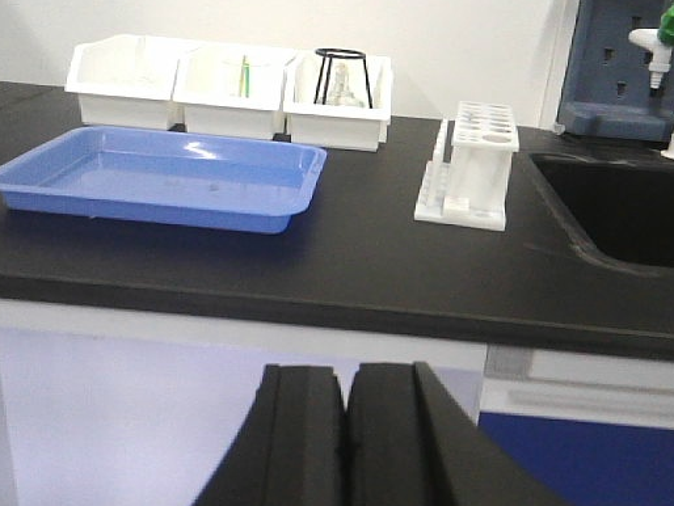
Input: So which is further, point 386,150 or point 110,294?
Output: point 386,150
Input: point 37,75 further from lens than point 122,400
Output: yes
Input: How far away from the viewer does point 565,68 sit? [centimetres]
Output: 113.7 centimetres
Input: Now determine: point 108,148 or point 13,412, which is farther from the camera?
Output: point 13,412
Input: I'm wondering how far point 565,68 is from point 110,294. [centimetres]
Output: 91.5 centimetres
